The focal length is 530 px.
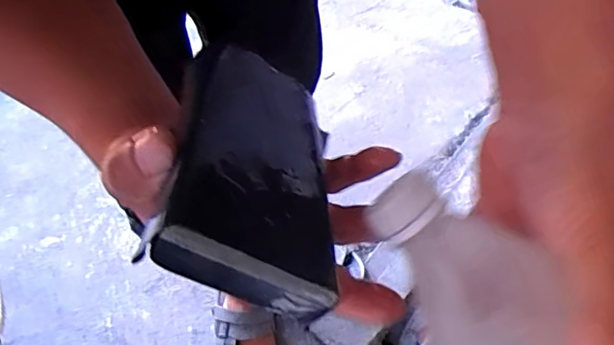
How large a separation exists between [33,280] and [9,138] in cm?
48.2

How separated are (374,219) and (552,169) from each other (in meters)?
0.073

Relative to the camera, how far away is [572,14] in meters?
0.222

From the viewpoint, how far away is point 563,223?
20.2 centimetres

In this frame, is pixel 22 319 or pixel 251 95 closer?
pixel 251 95

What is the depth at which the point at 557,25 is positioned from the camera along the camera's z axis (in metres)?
0.222

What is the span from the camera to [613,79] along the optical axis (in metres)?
0.215

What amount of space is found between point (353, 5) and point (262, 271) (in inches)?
59.27

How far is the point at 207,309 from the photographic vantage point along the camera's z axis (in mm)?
973

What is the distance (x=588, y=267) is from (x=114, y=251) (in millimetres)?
1006

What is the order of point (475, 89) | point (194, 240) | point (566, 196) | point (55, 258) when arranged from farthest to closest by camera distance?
1. point (475, 89)
2. point (55, 258)
3. point (566, 196)
4. point (194, 240)

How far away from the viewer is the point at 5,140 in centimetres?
132.9

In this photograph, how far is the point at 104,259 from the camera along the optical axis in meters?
1.054

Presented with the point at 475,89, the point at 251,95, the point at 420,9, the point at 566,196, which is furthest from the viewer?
the point at 420,9

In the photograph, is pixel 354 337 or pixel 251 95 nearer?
pixel 251 95

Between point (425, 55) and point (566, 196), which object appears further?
point (425, 55)

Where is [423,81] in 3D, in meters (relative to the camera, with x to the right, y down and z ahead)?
(0.290, -0.227, 1.319)

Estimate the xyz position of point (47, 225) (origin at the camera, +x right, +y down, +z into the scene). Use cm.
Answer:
(-54.9, 11.2, 112.3)

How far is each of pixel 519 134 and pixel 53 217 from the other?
43.94 inches

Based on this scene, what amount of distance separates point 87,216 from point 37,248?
11.2cm

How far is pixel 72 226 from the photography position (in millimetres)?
1118

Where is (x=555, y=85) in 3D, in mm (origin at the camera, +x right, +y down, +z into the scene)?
(102, -36, 219)

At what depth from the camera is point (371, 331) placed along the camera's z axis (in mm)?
898
